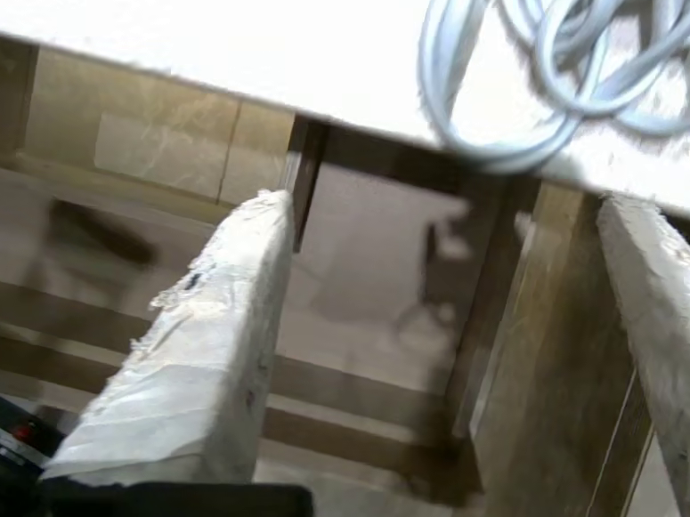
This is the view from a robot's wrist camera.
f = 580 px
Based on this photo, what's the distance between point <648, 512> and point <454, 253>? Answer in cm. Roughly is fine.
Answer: Approximately 39 cm
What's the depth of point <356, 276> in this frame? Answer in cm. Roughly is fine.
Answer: Approximately 78 cm
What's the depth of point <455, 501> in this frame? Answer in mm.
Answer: Approximately 599 mm
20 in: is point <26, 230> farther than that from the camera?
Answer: Yes
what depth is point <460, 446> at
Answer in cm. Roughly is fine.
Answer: Approximately 68 cm
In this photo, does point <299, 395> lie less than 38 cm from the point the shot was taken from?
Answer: No
